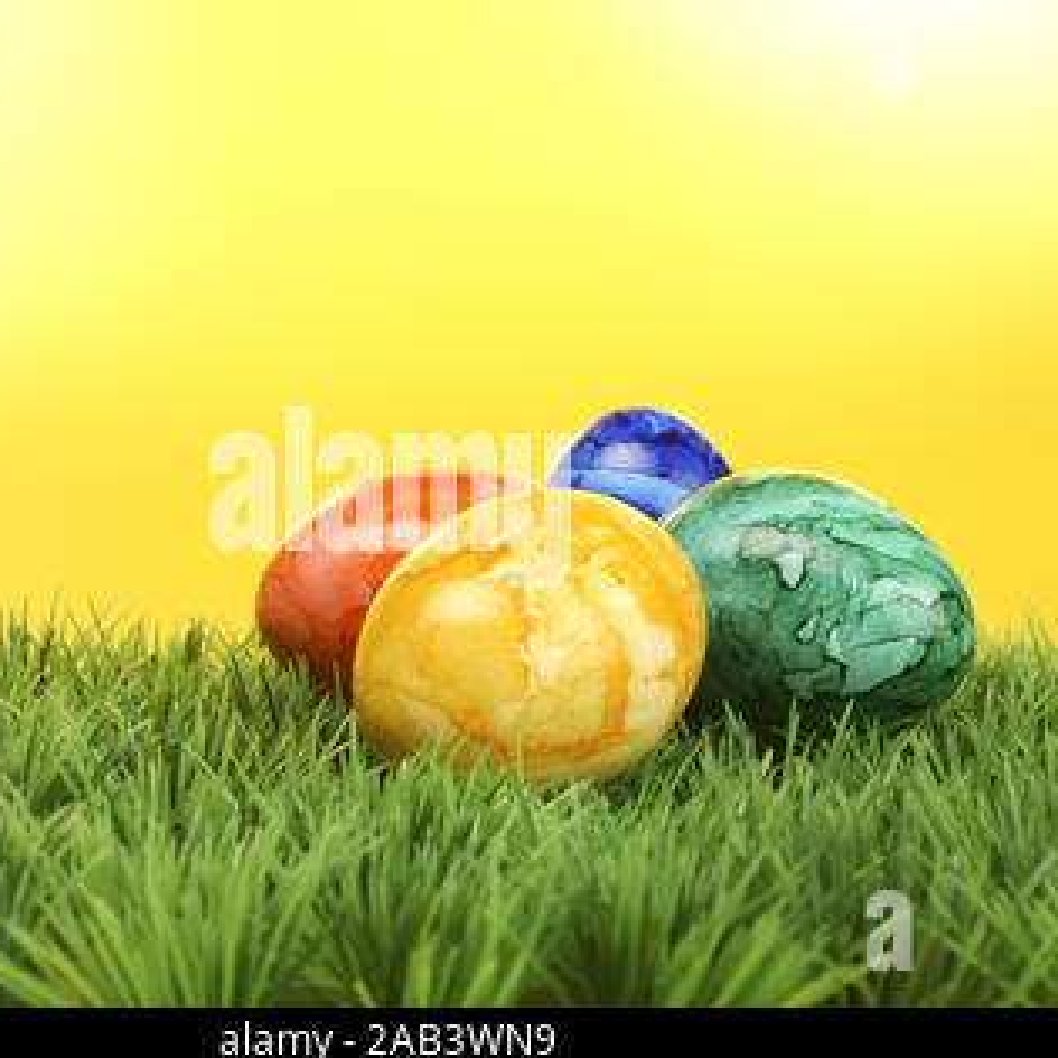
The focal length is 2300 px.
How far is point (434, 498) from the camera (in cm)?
39.9
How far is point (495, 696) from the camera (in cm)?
34.4
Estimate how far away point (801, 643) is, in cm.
37.5
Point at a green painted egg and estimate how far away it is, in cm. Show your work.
Pixel: (821, 602)
Edge pixels: (670, 515), (958, 680)
Size in pixels = √((958 − 670)² + (680 − 515)²) = 332 px
Physical size ≈ 5.4 cm
Depth = focal length × physical size / size in pixels = 2300 × 5.4 / 332 = 37.4 cm
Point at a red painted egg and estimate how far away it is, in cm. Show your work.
Pixel: (354, 562)
Edge pixels: (270, 646), (448, 471)
Size in pixels = √((448 − 270)² + (646 − 471)²) = 250 px
Physical size ≈ 4.3 cm
Depth = focal length × physical size / size in pixels = 2300 × 4.3 / 250 = 39.6 cm
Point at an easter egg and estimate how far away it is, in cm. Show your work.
Pixel: (535, 639)
Edge pixels: (354, 680), (703, 602)
Size in pixels = √((703 − 354)² + (680 − 602)²) = 358 px
Physical size ≈ 5.4 cm
Depth = focal length × physical size / size in pixels = 2300 × 5.4 / 358 = 34.7 cm
